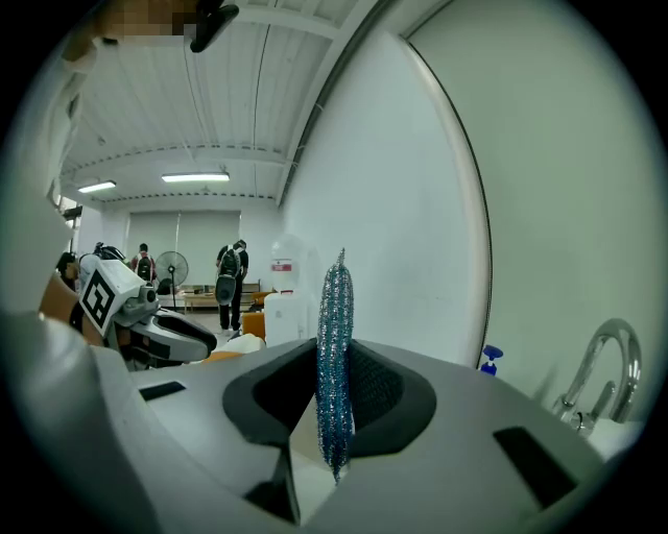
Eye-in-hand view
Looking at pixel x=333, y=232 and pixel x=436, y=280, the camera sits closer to pixel x=436, y=280.
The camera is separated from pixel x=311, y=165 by 1.470 m.
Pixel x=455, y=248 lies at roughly 0.315 m from the camera.
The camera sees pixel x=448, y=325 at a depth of 0.321 m.
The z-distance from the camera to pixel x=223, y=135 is 1.500 m.
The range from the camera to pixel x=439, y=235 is 0.353 m.
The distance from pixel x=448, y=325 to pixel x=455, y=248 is 0.187 m.
